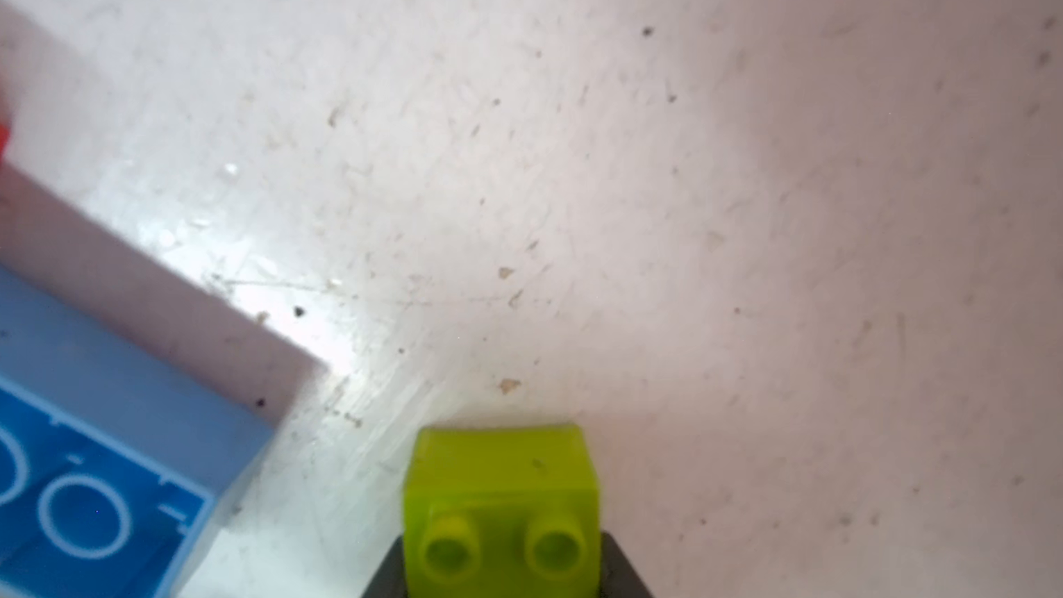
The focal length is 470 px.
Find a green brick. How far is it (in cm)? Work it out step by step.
Location: (503, 543)
Opposite edges: (406, 568), (599, 568)
Span in the image = 599 − 406 = 193 px
Real span ≈ 3.1 cm
Depth = focal length × real span ÷ span in the image = 470 × 3.1 ÷ 193 = 7.5 cm
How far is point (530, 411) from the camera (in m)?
0.090
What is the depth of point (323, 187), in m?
0.081
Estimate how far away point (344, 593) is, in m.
0.099
